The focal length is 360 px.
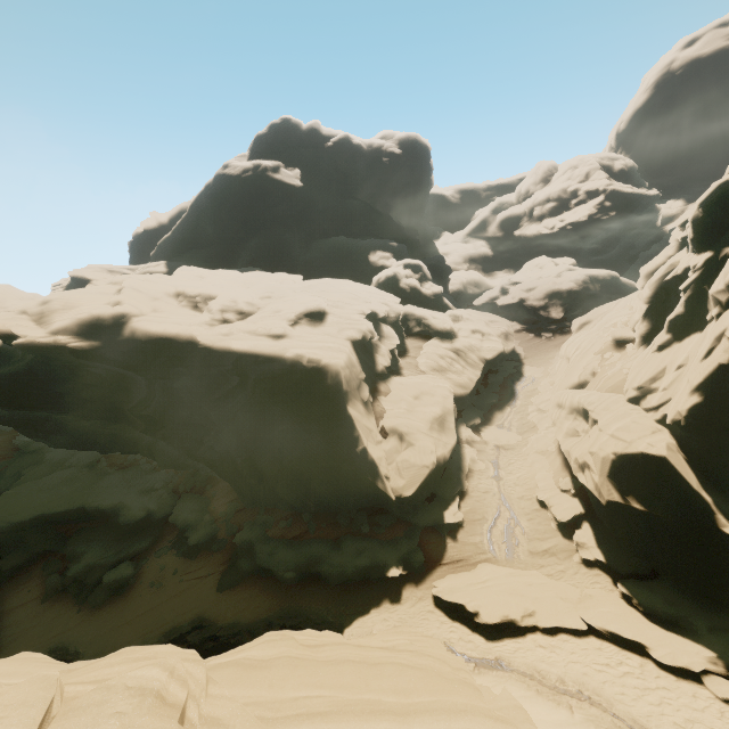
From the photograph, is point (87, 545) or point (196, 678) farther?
point (87, 545)

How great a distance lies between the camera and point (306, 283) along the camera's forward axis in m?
38.4

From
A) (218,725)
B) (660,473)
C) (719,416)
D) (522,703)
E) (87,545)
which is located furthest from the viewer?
(87,545)

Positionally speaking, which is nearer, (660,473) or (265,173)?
(660,473)

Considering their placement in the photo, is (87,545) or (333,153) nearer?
(87,545)

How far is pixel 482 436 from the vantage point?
2720cm

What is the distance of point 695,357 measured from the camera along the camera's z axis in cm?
1569

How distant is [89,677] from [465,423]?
2530 cm

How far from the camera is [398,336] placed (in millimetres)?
32812

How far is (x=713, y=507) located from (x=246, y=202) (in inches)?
2281

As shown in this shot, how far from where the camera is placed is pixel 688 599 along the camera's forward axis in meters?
13.9

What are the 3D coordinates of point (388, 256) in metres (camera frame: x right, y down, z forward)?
(3.38, -14.84, 50.25)

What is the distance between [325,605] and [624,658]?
11.3 meters

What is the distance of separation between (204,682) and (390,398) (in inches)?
744

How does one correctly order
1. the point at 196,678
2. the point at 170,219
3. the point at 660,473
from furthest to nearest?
the point at 170,219 > the point at 660,473 > the point at 196,678

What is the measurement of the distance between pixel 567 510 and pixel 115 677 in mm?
19432

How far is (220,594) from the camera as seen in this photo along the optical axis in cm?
1828

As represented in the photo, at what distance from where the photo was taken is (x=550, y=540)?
705 inches

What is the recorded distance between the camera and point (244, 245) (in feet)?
175

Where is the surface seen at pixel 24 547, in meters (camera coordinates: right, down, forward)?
(-25.33, 13.62, 27.16)

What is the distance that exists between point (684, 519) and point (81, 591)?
31.7m

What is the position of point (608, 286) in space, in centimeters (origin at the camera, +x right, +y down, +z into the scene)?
(3222, -1029, 4806)

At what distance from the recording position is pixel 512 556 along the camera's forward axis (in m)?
17.5
